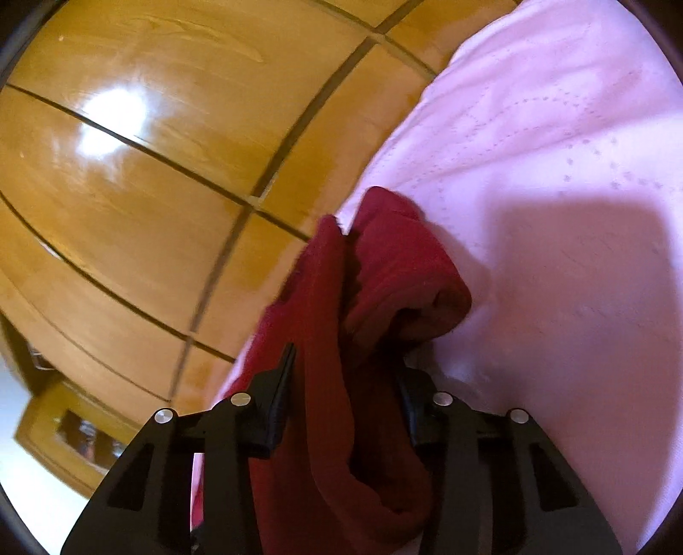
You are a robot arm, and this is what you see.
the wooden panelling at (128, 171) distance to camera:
0.366 meters.
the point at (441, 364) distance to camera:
0.114 meters.
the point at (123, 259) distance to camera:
0.454 meters.
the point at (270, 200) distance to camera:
0.446 meters.
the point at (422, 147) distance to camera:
0.242 meters.
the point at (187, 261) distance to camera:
0.482 meters.
